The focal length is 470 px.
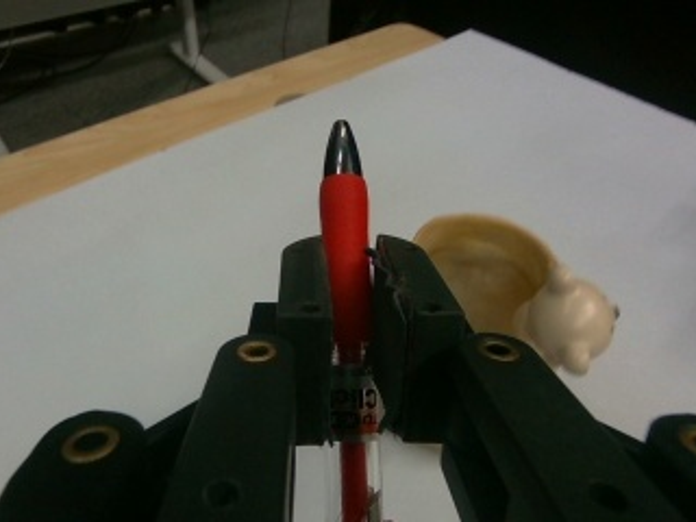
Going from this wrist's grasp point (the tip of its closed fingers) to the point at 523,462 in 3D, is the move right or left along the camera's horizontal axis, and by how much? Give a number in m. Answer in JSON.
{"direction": "right", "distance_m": 0.020}

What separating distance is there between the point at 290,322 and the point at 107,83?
1911mm

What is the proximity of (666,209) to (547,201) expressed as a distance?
90mm

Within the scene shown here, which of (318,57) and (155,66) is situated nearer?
(318,57)

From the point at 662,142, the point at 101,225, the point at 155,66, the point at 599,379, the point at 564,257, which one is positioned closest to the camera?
the point at 599,379

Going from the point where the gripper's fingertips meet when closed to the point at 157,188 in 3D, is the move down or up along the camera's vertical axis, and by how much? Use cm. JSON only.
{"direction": "up", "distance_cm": 6.0}

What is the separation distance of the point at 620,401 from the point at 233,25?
7.431 ft

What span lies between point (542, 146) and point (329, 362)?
0.392 metres

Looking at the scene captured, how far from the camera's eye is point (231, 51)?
191.9 centimetres

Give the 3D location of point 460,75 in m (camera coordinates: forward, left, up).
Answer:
(0.491, -0.112, 0.189)

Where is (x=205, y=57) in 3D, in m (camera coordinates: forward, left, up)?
(1.855, 0.576, 0.821)

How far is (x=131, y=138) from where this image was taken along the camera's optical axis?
0.396 m

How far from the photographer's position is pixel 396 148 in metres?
0.389

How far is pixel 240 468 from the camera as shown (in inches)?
1.94

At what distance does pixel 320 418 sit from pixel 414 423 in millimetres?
16

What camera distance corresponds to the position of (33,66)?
167.4 centimetres

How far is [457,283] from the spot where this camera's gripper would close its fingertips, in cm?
13.2

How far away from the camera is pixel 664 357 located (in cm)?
27.7

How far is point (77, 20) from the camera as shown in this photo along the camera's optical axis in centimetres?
171.5

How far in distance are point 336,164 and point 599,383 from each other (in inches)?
8.90

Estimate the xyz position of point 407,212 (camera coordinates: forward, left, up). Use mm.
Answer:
(337, -41, 34)

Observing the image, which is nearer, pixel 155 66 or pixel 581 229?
pixel 581 229

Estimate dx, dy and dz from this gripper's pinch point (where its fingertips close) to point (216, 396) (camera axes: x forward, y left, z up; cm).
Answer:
(-5.4, 1.6, -1.0)

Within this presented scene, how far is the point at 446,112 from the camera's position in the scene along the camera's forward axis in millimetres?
437

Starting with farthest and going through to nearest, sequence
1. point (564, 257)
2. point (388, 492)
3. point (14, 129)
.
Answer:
point (14, 129)
point (564, 257)
point (388, 492)

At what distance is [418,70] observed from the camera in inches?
19.21

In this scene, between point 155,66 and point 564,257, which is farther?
point 155,66
